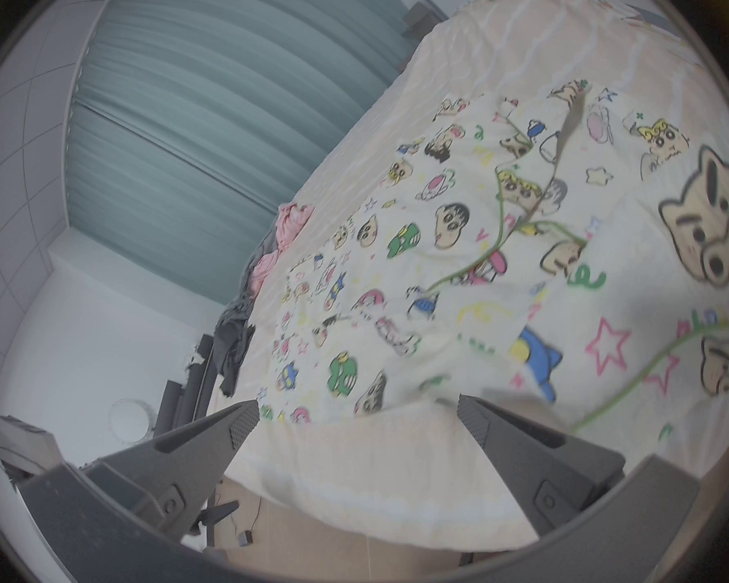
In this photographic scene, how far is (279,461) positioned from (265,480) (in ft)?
0.222

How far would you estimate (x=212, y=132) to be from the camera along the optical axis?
1.061 m

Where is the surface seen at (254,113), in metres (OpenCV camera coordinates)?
(-0.710, -1.189, 1.042)

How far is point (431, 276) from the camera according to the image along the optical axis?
178 millimetres

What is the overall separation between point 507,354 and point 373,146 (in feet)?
1.842

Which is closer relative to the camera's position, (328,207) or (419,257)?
(419,257)

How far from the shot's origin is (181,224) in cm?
149.3

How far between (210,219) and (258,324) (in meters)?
1.583

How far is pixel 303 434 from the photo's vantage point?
0.708 ft

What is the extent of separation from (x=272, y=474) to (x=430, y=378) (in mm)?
294

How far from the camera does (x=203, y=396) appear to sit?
1694mm

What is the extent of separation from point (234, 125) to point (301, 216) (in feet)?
3.856

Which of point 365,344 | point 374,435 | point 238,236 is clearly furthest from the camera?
point 238,236

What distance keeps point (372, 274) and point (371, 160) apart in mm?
349

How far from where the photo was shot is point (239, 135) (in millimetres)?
1126

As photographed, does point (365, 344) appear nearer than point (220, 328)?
Yes

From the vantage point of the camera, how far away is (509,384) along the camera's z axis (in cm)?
9.4

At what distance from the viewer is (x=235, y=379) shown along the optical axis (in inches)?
21.63

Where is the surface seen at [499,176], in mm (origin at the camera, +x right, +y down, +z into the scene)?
(117, -99, 153)

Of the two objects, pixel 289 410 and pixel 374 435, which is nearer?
pixel 374 435

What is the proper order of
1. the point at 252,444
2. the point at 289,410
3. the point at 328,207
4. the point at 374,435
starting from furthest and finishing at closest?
the point at 328,207
the point at 252,444
the point at 289,410
the point at 374,435

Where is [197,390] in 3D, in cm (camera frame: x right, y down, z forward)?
(-173.3, 103.3, 169.6)

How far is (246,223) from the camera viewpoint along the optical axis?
1633 mm
